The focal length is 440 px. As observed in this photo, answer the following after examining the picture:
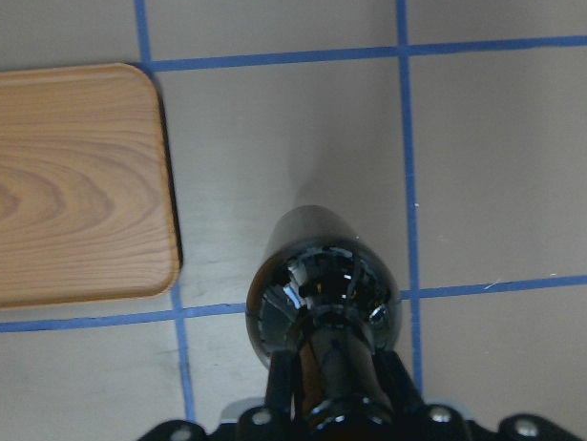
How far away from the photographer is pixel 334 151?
16.96 inches

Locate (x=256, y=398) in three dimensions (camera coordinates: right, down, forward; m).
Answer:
(-0.039, 0.187, 0.467)

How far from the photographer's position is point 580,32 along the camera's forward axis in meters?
0.418

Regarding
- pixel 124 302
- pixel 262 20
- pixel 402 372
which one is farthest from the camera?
pixel 124 302

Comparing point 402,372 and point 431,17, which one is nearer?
point 402,372

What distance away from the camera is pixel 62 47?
16.22 inches

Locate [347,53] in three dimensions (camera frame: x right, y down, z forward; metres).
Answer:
(0.052, -0.158, 0.418)

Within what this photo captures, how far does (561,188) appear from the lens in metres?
0.440

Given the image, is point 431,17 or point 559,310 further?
point 559,310

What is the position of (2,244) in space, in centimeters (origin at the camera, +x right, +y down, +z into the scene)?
(-28.4, 2.4, 43.5)

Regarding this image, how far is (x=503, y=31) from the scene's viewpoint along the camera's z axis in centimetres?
41.7

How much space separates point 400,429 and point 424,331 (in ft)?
1.184

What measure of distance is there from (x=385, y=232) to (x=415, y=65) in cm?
16.4

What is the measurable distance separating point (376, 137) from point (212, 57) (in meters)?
0.174

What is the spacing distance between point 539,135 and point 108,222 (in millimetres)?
433

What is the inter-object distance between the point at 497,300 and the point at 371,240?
149 millimetres

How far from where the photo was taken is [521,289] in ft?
1.493

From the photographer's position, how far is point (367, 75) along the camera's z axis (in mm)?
421

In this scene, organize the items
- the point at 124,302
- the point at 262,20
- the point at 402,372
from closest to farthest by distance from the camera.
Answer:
the point at 402,372
the point at 262,20
the point at 124,302

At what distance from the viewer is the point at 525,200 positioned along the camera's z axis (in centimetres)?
44.1

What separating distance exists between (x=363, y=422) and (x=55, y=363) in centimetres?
44.1

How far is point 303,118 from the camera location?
42.6 cm

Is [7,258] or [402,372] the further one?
[7,258]
